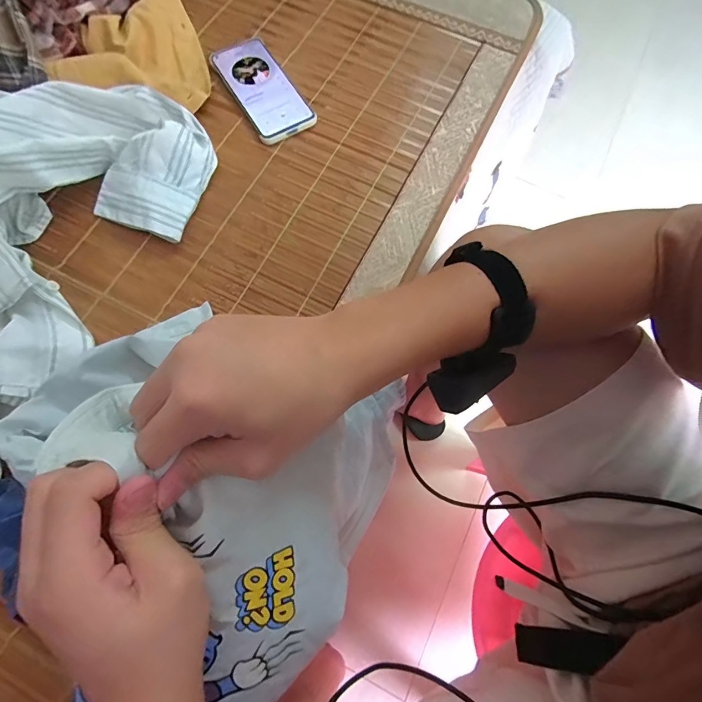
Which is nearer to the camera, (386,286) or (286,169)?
(386,286)

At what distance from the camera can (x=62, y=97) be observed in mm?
397

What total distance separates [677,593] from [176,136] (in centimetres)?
63.9

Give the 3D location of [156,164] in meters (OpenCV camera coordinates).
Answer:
(-0.203, -0.194, 0.400)

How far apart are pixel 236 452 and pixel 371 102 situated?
0.471 meters

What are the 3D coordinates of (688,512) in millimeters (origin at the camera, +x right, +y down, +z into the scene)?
(284, 135, 326)

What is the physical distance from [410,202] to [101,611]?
434mm

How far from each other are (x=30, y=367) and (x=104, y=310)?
82 millimetres

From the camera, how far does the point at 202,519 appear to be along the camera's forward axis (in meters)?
0.220

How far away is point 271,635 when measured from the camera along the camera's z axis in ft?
0.805

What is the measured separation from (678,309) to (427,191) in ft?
0.924

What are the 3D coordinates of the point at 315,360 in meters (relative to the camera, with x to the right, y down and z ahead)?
(-0.020, 0.005, 0.212)

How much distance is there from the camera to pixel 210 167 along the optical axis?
1.420 ft

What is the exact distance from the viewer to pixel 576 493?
37.1 centimetres

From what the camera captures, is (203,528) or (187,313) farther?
(187,313)

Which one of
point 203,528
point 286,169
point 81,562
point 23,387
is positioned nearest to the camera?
point 81,562

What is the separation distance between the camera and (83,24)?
1.500 ft

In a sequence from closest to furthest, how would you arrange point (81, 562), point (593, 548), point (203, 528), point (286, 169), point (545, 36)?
point (81, 562)
point (203, 528)
point (593, 548)
point (286, 169)
point (545, 36)

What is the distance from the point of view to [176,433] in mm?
192

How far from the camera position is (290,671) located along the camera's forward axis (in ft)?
0.847

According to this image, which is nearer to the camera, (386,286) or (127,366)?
(127,366)

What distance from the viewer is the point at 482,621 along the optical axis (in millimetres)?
492

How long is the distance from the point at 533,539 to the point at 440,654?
1.170 feet
